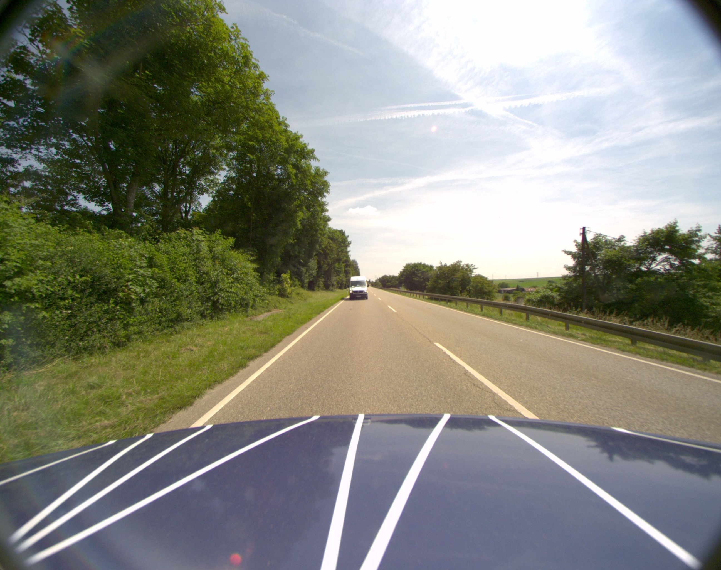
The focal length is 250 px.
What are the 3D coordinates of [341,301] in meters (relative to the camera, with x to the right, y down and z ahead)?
(-2.10, 1.39, 26.22)

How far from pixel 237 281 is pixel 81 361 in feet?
23.6

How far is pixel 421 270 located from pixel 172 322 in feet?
232

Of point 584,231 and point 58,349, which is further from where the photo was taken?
point 584,231

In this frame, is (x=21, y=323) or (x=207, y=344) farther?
(x=207, y=344)

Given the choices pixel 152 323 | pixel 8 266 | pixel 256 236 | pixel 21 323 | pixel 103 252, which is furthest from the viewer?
pixel 256 236

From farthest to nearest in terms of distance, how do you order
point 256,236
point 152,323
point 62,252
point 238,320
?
point 256,236
point 238,320
point 152,323
point 62,252

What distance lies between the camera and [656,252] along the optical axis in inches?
862

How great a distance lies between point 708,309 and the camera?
1945 centimetres

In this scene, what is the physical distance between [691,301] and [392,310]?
24222 millimetres

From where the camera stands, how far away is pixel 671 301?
21.1 metres

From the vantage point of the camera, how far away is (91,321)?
5516mm

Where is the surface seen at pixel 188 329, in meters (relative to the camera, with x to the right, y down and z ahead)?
(-5.74, 1.38, 8.39)

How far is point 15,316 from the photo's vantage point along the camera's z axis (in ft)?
14.2

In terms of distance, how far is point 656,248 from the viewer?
22065mm

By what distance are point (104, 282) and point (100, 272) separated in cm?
24

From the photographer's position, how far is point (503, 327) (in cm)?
986

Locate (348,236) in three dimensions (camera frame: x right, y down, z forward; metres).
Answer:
(-3.08, -11.97, 59.60)

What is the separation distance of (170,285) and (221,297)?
8.01 ft

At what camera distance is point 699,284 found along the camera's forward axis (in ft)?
71.4

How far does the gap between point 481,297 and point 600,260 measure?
1450cm

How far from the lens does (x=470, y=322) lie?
11.2 m
